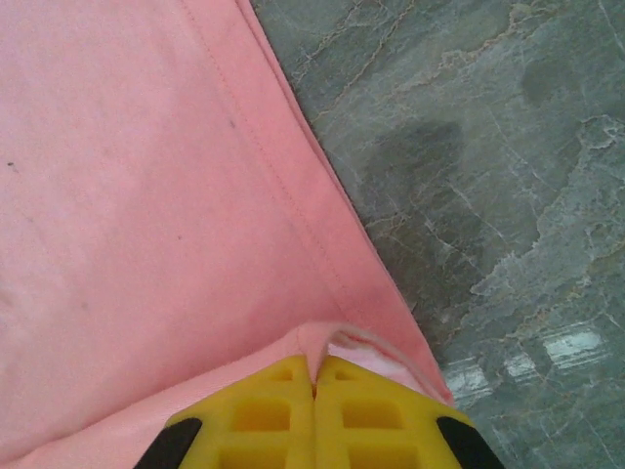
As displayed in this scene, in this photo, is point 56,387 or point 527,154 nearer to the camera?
point 527,154

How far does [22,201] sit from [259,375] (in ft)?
0.55

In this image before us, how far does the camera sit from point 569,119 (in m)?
0.12

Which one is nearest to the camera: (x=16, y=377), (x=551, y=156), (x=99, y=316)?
(x=551, y=156)

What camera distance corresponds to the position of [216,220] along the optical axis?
15.7 centimetres

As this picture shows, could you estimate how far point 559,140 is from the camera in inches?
4.79

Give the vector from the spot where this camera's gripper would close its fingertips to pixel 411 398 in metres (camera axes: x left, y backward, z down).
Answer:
(-0.017, 0.024, -0.005)

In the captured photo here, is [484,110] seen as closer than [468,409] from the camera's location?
Yes

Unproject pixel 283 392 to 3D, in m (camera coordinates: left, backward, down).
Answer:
(0.006, -0.072, 0.030)

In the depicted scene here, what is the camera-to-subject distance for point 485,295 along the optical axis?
0.447ft

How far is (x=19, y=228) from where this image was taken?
18.4 centimetres

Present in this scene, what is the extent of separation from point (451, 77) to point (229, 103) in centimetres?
8.1

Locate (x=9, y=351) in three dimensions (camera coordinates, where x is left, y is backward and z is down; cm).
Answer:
(16.3, -20.1, 6.4)

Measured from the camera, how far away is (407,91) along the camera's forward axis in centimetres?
13.0

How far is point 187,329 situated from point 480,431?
128 mm

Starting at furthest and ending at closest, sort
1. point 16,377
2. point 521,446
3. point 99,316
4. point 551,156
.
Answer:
point 16,377, point 99,316, point 521,446, point 551,156

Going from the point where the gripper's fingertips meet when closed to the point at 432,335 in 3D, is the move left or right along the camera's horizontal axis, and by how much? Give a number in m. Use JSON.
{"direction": "right", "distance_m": 0.043}

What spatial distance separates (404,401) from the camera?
0.226 feet

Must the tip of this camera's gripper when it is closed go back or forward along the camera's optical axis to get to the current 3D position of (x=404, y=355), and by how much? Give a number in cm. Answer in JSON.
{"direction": "forward", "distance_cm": 4.9}

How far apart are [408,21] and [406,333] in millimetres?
110

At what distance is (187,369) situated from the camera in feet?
0.57

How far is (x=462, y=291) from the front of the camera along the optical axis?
0.453ft

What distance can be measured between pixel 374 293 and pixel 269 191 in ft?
0.18

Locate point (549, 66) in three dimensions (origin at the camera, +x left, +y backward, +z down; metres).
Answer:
(-0.073, -0.119, -0.052)

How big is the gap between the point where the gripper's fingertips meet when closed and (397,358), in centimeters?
5.3

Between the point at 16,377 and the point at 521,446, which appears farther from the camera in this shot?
the point at 16,377

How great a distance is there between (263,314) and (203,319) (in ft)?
0.09
